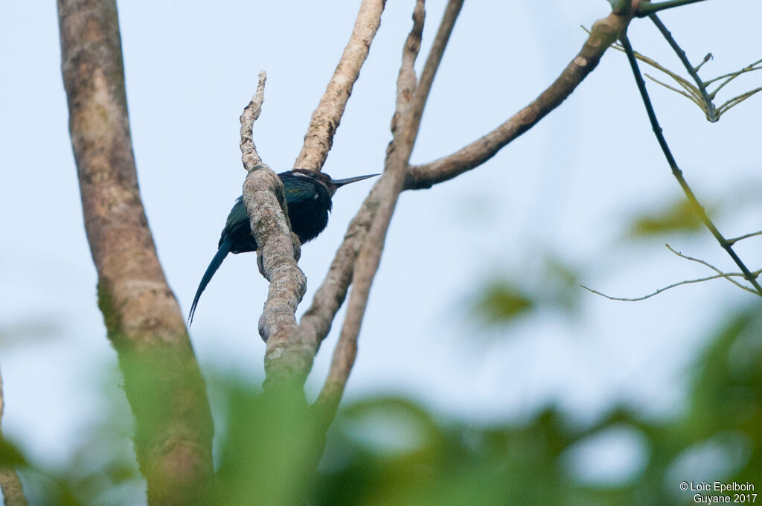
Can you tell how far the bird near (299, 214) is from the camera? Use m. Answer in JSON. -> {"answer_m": 1.21}
